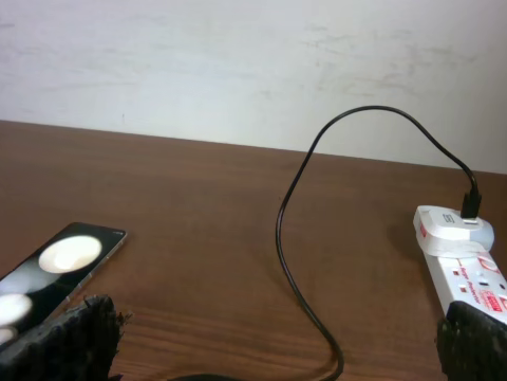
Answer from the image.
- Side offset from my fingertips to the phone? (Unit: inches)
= left by 8.8
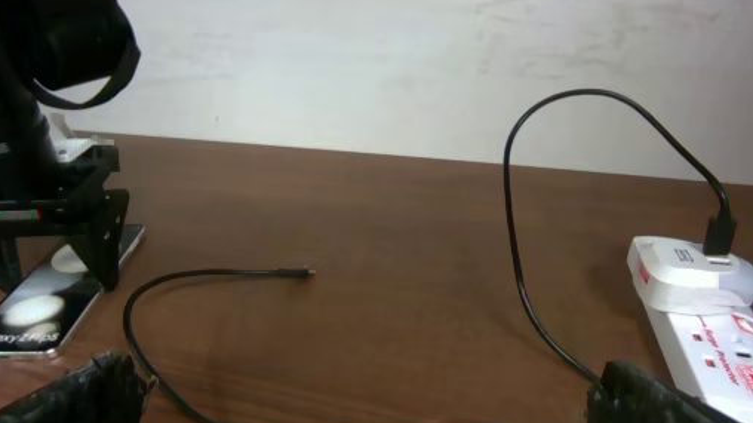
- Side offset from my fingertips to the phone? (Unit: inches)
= left by 9.9
